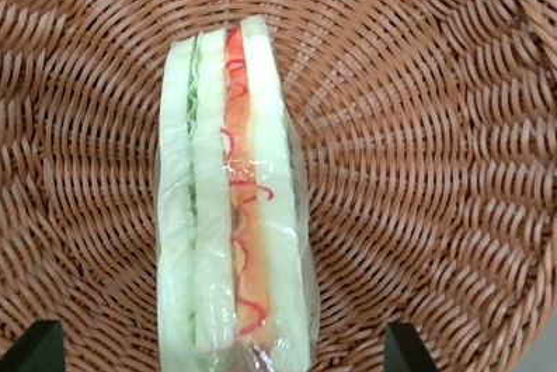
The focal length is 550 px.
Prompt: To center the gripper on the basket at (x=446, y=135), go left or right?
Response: right

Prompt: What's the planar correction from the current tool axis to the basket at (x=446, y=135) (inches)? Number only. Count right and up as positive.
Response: (3.9, 1.8)

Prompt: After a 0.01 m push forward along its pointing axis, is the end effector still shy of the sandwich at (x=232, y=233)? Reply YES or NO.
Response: YES

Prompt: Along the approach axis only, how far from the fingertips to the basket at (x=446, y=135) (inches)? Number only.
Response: 4.3

